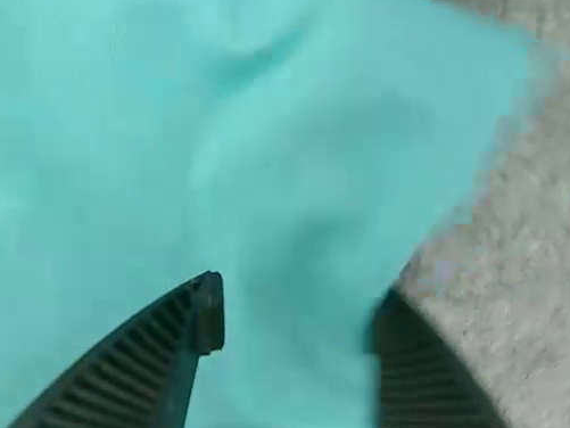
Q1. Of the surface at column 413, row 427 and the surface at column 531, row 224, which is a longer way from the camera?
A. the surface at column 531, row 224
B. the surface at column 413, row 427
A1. A

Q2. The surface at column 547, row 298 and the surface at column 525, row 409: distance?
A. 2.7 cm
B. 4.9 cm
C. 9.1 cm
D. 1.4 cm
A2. B

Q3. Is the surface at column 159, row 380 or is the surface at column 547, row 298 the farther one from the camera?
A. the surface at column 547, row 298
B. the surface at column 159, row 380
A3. A

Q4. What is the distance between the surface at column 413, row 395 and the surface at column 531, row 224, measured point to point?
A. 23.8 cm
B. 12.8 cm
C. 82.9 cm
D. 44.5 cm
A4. B

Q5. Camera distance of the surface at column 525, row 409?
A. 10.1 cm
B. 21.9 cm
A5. B

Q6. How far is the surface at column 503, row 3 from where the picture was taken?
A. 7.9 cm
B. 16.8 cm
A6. B

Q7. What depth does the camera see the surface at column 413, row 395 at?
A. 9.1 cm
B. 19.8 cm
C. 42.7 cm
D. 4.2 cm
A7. A

